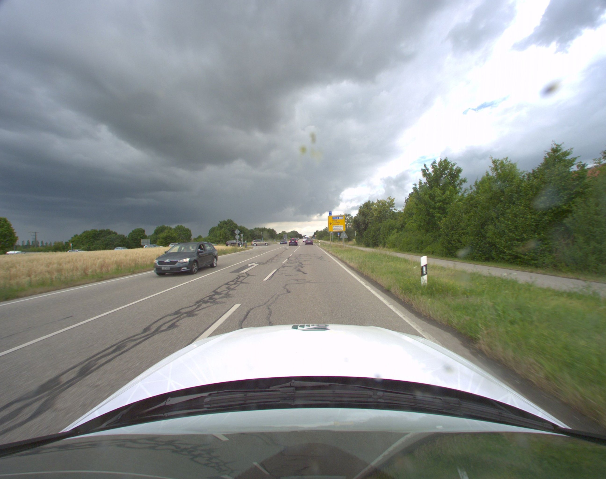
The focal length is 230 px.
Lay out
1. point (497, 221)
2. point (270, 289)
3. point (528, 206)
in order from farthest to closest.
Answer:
point (497, 221) → point (528, 206) → point (270, 289)

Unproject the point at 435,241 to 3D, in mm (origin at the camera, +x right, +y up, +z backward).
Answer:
(10901, -237, -19224)

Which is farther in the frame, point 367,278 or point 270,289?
point 367,278

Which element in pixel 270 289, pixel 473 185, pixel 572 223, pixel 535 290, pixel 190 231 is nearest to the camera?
pixel 535 290

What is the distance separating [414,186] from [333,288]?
17.8 meters

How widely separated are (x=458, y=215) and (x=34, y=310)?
763 inches

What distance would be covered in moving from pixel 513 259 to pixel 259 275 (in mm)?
12071

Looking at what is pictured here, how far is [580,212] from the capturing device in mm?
8358

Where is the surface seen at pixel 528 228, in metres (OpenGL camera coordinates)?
(9.95, 0.41, -10.21)

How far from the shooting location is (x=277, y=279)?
27.5 ft

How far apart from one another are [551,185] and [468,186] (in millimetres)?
9774

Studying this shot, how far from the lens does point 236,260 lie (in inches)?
660

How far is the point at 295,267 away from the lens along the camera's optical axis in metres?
11.9

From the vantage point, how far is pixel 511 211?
11142 mm

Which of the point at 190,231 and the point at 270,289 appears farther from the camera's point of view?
the point at 190,231

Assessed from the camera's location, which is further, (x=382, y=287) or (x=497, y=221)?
(x=497, y=221)

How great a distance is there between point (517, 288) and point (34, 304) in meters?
11.6

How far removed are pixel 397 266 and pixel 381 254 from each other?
20.9 feet

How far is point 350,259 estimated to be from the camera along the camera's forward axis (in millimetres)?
13368

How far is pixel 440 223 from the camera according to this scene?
56.4ft

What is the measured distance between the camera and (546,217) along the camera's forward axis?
31.7 feet

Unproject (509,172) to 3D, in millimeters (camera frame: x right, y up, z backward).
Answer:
(12327, 3925, -13845)

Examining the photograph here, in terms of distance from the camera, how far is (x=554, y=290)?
5.20 meters
